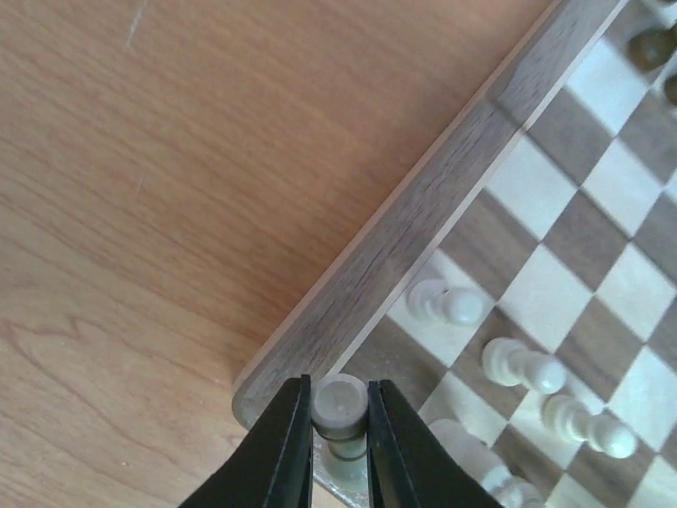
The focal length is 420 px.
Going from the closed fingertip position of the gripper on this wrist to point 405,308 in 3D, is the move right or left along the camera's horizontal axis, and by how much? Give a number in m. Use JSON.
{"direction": "right", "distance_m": 0.023}

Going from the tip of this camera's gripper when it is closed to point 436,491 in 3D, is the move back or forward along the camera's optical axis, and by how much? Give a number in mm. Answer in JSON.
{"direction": "back", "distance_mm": 45}

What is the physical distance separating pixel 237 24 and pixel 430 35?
83 mm

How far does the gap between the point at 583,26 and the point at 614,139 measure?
0.157ft

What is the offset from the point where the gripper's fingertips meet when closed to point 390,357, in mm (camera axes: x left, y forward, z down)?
(-18, 45, 0)

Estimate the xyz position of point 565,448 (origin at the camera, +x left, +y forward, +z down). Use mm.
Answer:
(-86, 153, 72)

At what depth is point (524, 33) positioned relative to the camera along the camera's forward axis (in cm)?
19.1

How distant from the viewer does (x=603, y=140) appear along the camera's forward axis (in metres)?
0.165

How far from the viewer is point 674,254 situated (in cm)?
16.9

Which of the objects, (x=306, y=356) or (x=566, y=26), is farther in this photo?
(x=566, y=26)

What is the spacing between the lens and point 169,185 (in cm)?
15.3

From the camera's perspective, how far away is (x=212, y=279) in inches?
6.06

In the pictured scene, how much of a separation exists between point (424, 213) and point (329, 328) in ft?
0.171

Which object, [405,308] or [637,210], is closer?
[405,308]

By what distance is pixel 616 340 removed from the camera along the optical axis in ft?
0.524

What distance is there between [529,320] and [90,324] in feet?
0.518

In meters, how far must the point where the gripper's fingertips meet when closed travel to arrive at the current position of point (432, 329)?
0.059

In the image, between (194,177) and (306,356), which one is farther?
(194,177)

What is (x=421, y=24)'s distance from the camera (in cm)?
18.0

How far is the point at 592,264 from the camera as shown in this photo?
0.159 m

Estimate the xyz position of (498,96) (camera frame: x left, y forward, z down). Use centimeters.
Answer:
(-6.2, 15.6, -6.0)

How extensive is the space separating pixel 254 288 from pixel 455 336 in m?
0.076

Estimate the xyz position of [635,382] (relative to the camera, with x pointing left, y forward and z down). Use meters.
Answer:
(-0.118, 0.160, 0.050)

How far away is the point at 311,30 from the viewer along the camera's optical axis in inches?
6.66

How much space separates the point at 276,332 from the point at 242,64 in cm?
10.5
